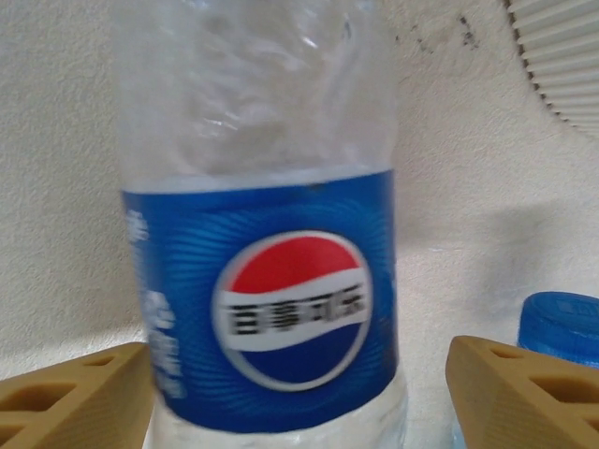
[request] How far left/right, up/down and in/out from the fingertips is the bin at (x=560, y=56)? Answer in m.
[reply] 0.08 right, 0.07 up, 0.06 forward
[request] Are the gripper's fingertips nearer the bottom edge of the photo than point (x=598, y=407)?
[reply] no
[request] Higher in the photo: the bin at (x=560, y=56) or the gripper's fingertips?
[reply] the bin at (x=560, y=56)
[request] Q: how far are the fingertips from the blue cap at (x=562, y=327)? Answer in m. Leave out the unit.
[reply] 0.08
